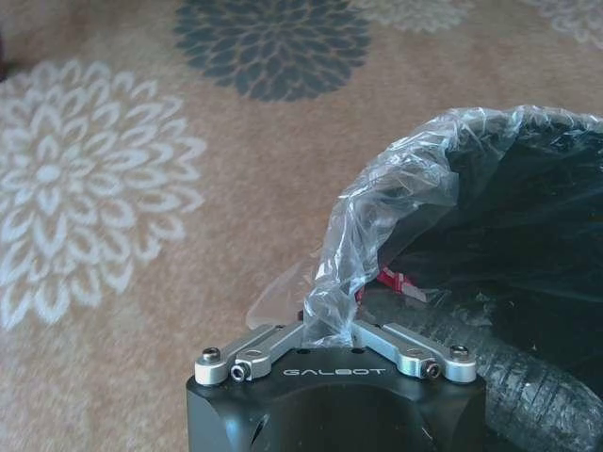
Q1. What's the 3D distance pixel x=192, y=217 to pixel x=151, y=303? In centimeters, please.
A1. Around 13.2cm.

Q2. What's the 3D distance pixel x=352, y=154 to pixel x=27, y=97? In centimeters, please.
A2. Around 53.1cm.

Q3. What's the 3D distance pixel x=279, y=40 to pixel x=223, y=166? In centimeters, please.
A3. Around 29.9cm.

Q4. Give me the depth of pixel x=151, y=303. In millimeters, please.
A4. 481mm, roughly.

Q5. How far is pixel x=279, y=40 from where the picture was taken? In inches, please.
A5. Around 27.6in.

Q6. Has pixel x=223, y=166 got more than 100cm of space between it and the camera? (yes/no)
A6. No.

